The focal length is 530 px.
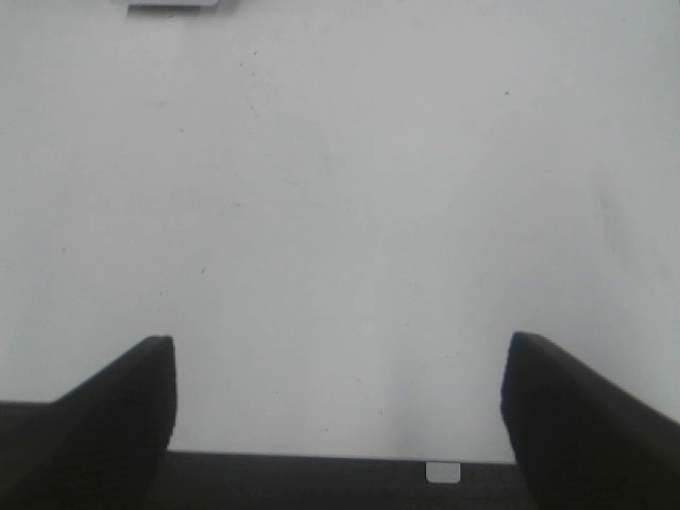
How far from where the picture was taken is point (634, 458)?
2.91 inches

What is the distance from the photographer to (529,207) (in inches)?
14.97

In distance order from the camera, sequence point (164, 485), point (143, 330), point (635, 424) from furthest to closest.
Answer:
point (143, 330), point (164, 485), point (635, 424)

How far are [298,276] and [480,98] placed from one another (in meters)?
0.204

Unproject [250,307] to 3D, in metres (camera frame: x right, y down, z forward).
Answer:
(-0.060, 0.049, 0.353)

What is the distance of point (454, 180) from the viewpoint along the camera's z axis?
390mm

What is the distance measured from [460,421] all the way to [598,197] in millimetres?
190

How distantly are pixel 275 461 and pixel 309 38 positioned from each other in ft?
1.070

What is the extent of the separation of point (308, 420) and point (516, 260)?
0.569 feet

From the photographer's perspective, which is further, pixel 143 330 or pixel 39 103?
pixel 39 103

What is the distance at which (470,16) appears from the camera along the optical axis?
0.456 meters

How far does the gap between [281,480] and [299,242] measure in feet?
0.493

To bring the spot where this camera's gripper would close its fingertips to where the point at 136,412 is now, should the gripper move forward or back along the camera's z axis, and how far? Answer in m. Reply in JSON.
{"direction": "back", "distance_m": 0.023}

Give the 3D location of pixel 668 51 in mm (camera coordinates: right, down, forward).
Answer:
(270, -150, 440)

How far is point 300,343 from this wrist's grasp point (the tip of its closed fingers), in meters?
0.226

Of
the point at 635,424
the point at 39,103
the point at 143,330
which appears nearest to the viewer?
the point at 635,424

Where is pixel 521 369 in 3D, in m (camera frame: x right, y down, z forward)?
(0.038, 0.028, 0.111)

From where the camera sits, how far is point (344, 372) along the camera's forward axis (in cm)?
33.4

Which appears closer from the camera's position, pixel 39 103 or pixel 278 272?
pixel 278 272

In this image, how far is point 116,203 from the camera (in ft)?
1.268

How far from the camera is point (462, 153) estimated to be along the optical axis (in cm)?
40.0

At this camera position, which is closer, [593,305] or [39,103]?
[593,305]

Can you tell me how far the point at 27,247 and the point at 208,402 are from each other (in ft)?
0.569

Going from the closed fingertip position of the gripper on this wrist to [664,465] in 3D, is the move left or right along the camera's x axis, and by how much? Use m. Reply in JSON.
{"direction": "right", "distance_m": 0.041}

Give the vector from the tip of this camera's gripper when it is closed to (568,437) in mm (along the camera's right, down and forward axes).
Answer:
(39, 4, -28)

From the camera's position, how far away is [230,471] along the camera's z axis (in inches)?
12.32

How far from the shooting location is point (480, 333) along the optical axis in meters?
0.343
